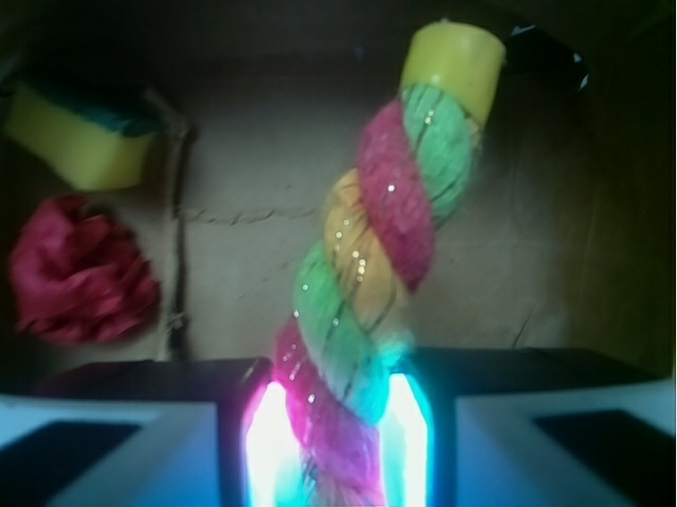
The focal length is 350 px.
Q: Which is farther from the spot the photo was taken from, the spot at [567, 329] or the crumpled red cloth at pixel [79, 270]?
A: the spot at [567, 329]
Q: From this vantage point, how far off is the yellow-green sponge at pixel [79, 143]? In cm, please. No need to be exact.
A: 12 cm
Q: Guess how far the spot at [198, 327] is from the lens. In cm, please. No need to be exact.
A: 16 cm
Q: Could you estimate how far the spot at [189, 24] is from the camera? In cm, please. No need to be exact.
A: 16 cm
